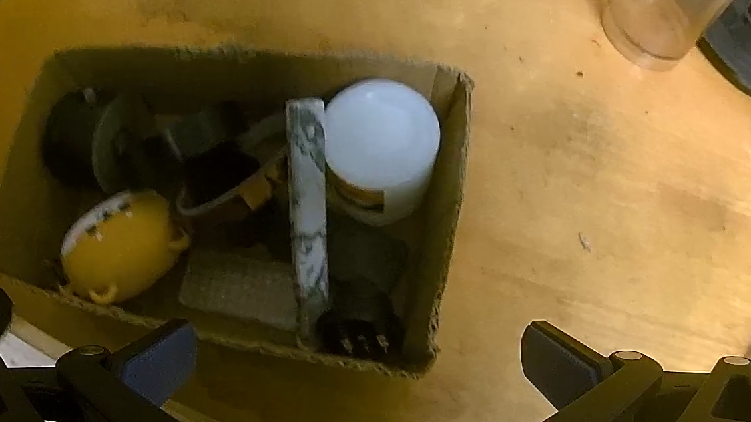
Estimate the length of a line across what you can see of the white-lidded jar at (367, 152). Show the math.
True size ≈ 5.1 cm
Opposite edges: (325, 156), (439, 147)
Apparent size = sqrt((439 - 325)^2 + (156 - 147)^2) = 114 px
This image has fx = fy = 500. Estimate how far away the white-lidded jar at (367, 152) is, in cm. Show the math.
Depth = focal length * true size / apparent size = 500 * 5.1 / 114 = 22.4 cm
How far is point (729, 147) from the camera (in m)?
0.29
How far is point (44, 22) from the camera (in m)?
0.35
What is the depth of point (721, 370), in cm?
7.4
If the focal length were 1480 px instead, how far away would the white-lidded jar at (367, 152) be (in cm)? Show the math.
Depth = focal length * true size / apparent size = 1480 * 5.1 / 114 = 66.2 cm
